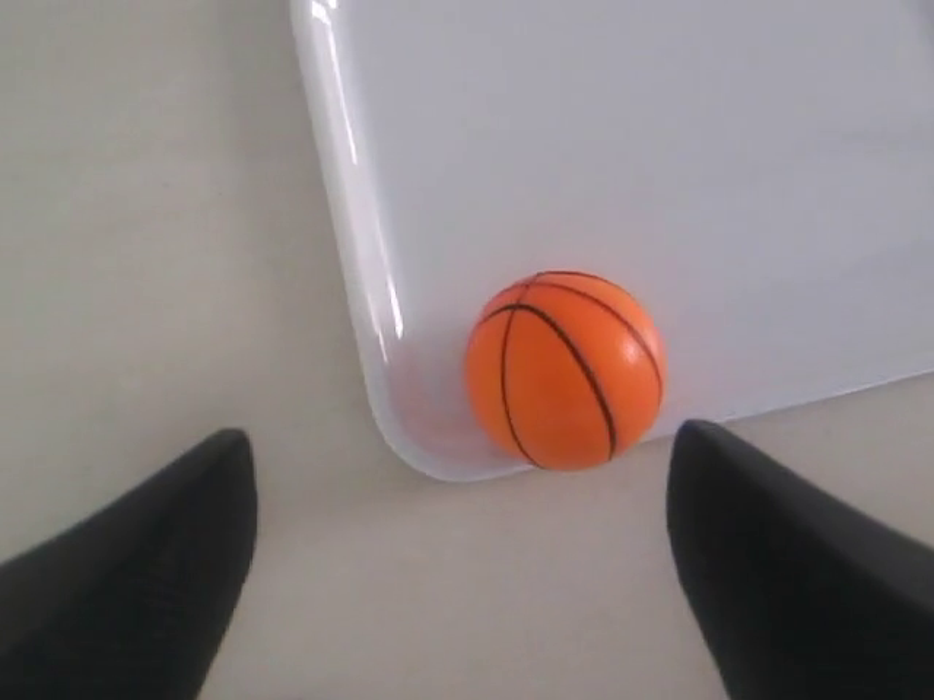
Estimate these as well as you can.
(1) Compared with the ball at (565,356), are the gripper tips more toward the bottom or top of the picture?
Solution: bottom
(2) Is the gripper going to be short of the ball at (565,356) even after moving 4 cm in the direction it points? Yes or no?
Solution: yes
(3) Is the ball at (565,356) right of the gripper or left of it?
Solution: right
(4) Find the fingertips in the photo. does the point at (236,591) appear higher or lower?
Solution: lower
